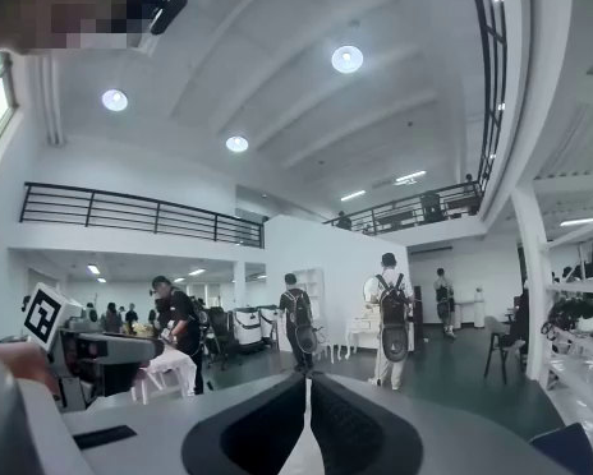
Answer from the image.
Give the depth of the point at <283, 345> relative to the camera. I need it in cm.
419.4 cm.

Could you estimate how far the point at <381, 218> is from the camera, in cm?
528.2 cm.

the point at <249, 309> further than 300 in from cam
No.

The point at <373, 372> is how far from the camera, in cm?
235.2 cm.

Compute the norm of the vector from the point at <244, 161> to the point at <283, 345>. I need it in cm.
567.2 cm.

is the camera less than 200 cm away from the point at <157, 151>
No.

